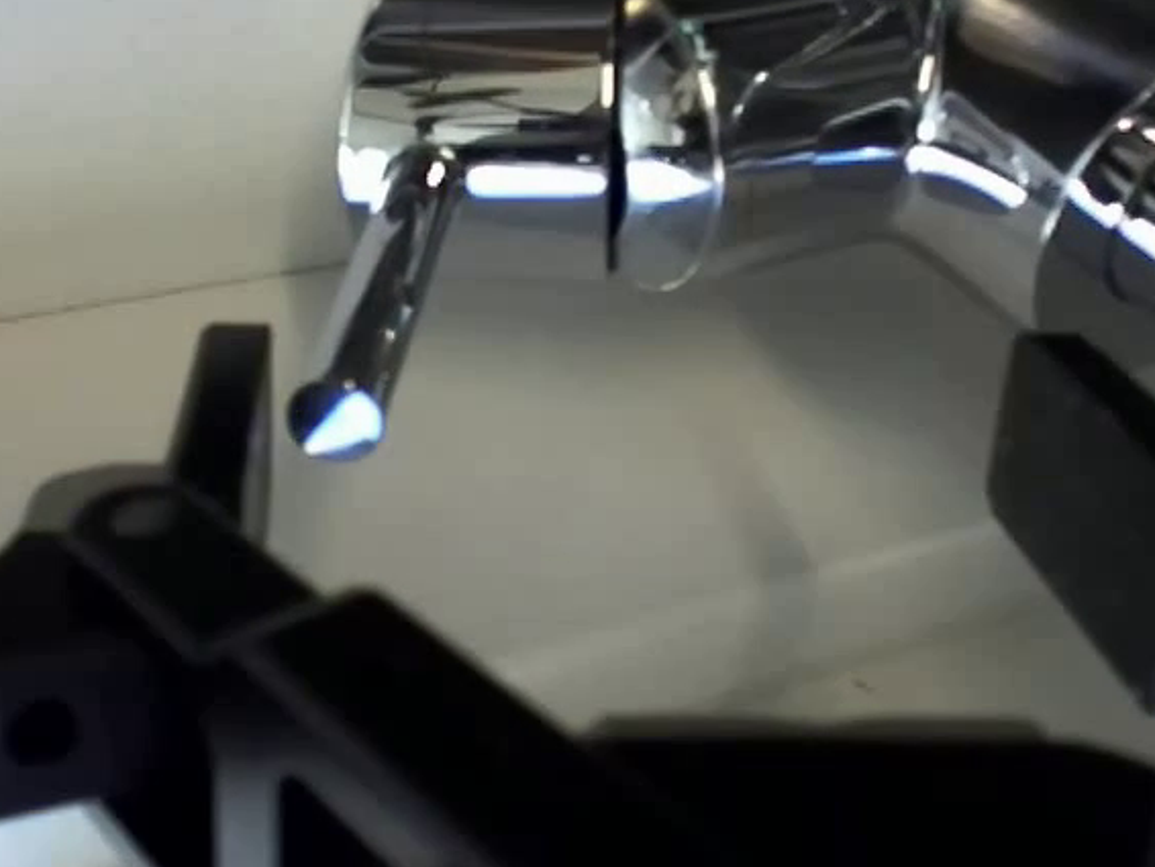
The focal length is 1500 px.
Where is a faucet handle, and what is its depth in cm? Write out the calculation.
Position in the image: (476, 131)
Opposite edges: (339, 186), (612, 236)
Apparent size = √((612 - 339)² + (236 - 186)²) = 278 px
Physical size ≈ 3.7 cm
Depth = focal length · physical size / apparent size = 1500 · 3.7 / 278 = 20.0 cm
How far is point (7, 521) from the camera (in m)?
0.221
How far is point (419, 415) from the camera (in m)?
0.248
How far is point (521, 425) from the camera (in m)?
0.248
